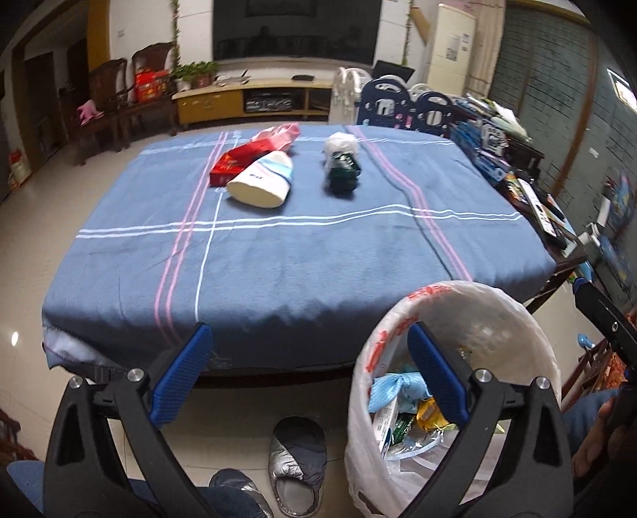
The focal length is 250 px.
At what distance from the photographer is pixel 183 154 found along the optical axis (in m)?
0.465

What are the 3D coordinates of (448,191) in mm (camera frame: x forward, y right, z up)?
(417, 275, 129)

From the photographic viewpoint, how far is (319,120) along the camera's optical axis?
216.0cm

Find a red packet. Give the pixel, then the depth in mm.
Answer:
(233, 163), 383 mm

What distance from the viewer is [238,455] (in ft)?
1.476

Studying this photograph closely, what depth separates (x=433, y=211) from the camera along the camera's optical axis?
0.359 m

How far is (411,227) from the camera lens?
32.3 centimetres

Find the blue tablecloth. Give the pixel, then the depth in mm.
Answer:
[319,255], 275 mm

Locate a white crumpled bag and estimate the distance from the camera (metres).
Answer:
(340, 144), 0.394 metres

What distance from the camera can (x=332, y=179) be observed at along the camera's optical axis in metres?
0.359

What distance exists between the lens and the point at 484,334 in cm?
26.4

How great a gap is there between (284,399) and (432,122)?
5.828ft

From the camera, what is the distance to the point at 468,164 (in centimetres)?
52.5

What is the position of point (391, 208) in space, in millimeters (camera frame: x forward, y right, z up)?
(343, 121, 69)

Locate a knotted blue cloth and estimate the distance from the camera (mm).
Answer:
[392, 385], 260 mm

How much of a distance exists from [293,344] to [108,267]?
25.4 cm

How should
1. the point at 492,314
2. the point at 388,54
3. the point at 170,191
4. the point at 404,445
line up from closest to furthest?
the point at 492,314 → the point at 404,445 → the point at 170,191 → the point at 388,54

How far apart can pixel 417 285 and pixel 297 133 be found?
1.189 feet

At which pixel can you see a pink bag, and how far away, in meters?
[279,136], 0.423 meters

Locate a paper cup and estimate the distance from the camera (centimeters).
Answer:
(263, 181), 31.9 centimeters

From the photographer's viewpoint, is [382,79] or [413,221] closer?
[413,221]

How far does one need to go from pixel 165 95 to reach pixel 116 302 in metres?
2.308

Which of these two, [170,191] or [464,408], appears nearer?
[464,408]
